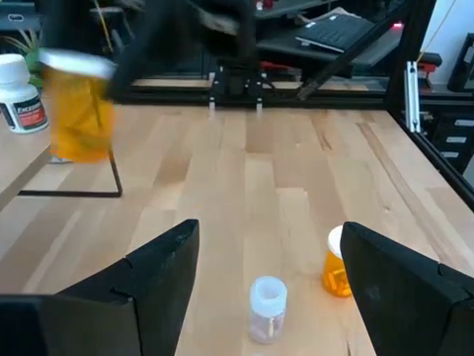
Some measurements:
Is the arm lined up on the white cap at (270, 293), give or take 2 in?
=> Nope.
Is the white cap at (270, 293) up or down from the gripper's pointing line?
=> Down.
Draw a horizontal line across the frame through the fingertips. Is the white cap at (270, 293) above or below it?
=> Below.
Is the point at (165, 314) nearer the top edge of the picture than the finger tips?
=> Nope.
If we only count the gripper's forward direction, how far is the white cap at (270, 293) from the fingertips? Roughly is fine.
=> 13 cm.
